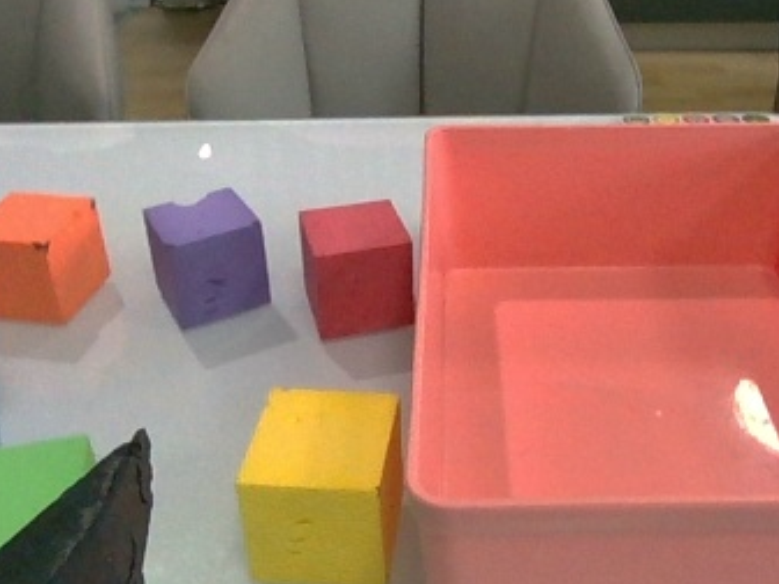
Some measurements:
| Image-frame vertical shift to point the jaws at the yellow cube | down |
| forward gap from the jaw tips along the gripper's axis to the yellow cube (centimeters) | 20.7 |
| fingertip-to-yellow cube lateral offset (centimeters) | left: 4.9 |
